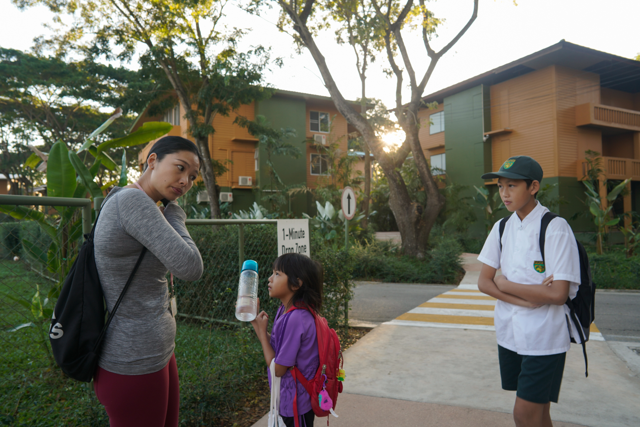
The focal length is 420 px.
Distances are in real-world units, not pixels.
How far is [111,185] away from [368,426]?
11.3ft

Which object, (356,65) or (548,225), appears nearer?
(548,225)

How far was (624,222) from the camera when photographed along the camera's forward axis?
21.7 m

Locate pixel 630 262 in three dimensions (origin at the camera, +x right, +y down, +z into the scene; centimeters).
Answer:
(833, 131, 1136)

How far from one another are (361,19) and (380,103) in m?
10.8

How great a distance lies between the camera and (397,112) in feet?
47.8

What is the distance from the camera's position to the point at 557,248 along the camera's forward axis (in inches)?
91.0

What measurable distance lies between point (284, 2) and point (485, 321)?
11.1 metres

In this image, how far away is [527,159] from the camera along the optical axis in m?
2.48

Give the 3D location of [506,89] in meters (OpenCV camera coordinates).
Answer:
(10.08, -6.68, 22.91)

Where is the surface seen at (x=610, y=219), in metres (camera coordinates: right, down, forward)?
(14.34, 0.28, 20.94)

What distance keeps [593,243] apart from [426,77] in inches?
477

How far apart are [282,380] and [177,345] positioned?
12.2 feet

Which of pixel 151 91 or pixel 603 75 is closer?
pixel 151 91

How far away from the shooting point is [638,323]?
23.7 feet

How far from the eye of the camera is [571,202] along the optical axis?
20750 millimetres

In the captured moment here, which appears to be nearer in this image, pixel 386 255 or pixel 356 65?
pixel 386 255

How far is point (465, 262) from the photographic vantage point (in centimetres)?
1545

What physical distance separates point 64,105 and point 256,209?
1848cm

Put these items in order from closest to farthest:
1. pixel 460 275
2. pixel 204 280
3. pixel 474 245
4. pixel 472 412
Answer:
1. pixel 472 412
2. pixel 204 280
3. pixel 460 275
4. pixel 474 245

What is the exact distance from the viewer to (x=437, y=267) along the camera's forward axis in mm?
12648

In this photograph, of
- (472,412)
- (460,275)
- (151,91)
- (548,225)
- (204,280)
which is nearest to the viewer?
(548,225)

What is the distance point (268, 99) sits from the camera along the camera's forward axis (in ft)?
79.9
